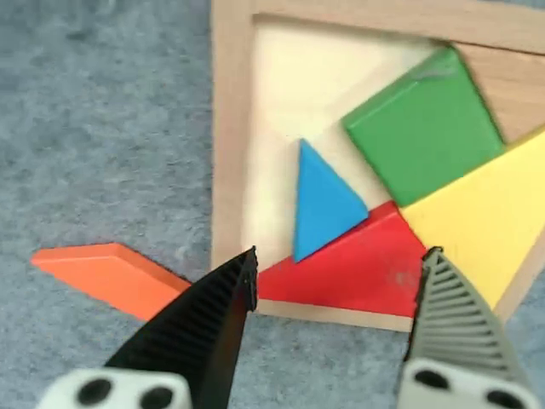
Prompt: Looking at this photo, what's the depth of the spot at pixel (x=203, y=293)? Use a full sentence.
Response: Measured from the camera, the spot at pixel (x=203, y=293) is 10.5 centimetres away.

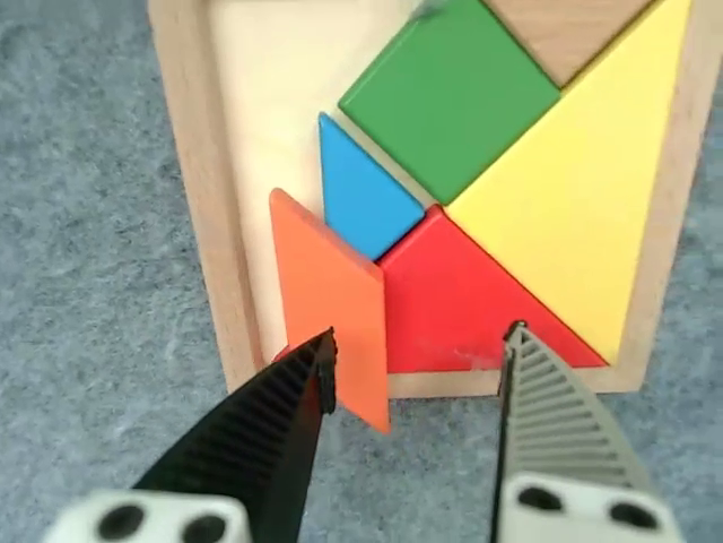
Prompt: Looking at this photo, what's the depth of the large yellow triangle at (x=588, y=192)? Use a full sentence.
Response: Measured from the camera, the large yellow triangle at (x=588, y=192) is 12.3 centimetres away.

